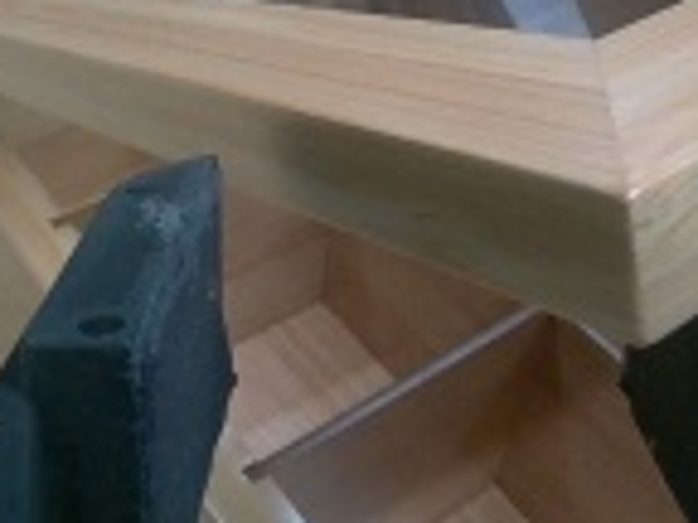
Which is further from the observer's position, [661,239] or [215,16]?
[215,16]

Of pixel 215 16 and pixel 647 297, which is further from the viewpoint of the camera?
pixel 215 16

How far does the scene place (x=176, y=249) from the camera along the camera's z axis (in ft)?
0.283

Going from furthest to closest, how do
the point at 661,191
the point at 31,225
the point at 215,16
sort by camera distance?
1. the point at 31,225
2. the point at 215,16
3. the point at 661,191

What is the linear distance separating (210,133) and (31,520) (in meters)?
0.077

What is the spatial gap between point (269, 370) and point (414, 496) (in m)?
0.064

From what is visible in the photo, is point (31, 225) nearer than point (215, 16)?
No

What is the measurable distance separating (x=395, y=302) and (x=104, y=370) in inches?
7.56

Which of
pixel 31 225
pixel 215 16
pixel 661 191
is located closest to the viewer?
pixel 661 191

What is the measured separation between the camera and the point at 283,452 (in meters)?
0.177

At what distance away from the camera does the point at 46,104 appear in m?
0.183

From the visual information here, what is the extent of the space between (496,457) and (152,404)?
0.176 m

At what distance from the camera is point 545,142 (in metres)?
0.086

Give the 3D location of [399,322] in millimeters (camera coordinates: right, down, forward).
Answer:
(13, 15, 265)

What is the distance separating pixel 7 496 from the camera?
0.063 m

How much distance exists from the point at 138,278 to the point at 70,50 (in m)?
0.094

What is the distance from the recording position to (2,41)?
184mm

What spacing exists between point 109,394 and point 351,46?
0.064m

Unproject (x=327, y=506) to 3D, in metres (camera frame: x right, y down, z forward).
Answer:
(-0.004, 0.045, 0.199)

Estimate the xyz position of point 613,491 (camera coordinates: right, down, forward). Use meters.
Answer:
(0.054, 0.047, 0.218)

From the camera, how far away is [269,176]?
12.2 centimetres

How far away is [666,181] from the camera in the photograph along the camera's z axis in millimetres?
77

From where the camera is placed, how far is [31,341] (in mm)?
74
